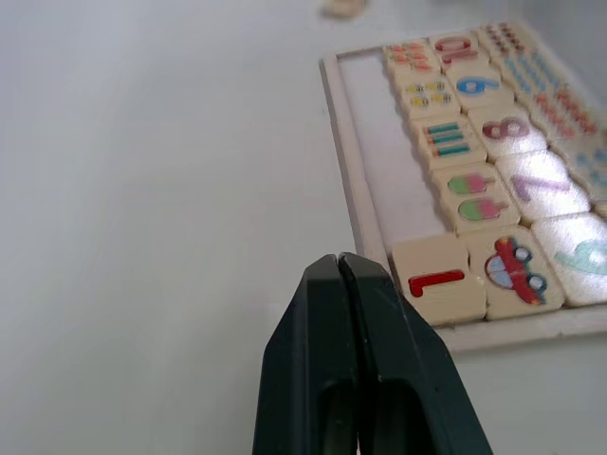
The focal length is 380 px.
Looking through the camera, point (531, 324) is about 0.130 m away.
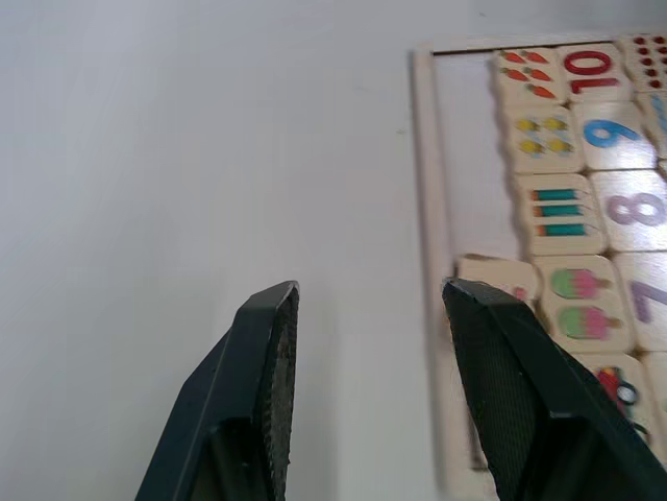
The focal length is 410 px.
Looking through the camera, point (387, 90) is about 0.204 m away.
